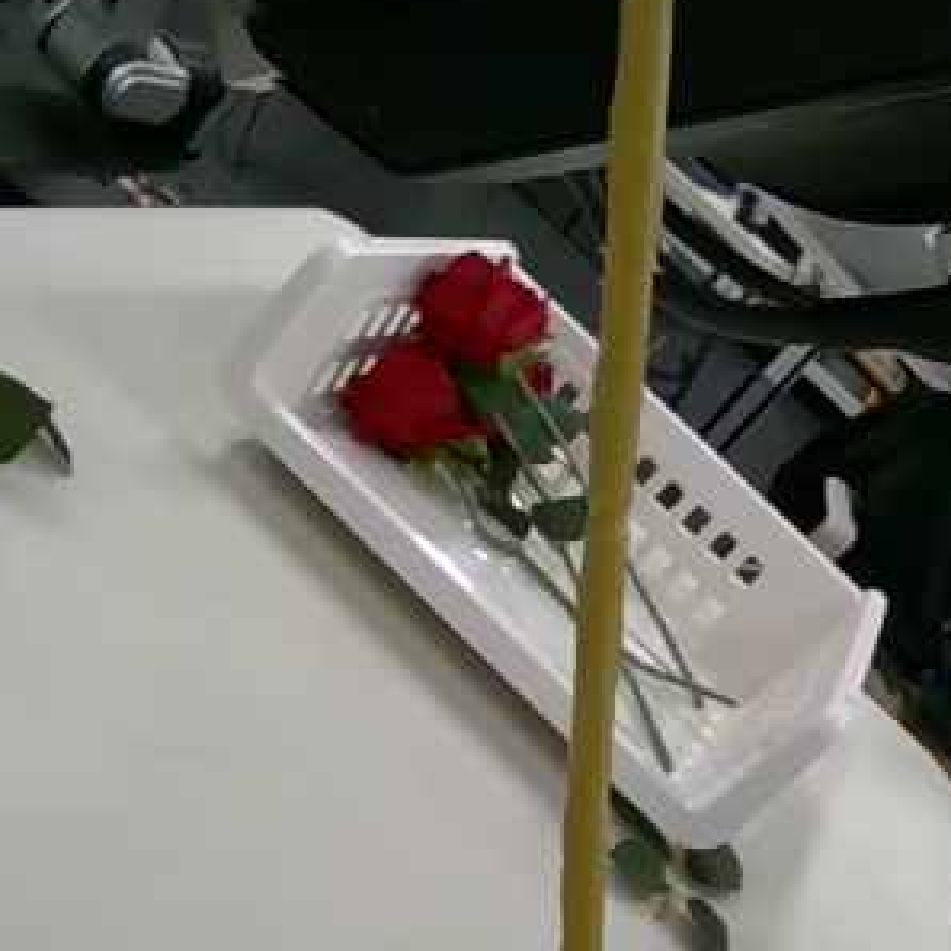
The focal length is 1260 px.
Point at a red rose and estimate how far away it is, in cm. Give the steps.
Position in the image: (469, 305)
Edges: (435, 272), (514, 351)
Span in pixels = sqrt((514 - 435)**2 + (351 - 272)**2) = 112 px
Physical span ~ 6.7 cm
Distance from the camera = focal length * physical span / span in pixels = 1260 * 6.7 / 112 = 75.4 cm
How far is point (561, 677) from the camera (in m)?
0.65
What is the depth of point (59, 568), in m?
0.52
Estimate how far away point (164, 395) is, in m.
0.67
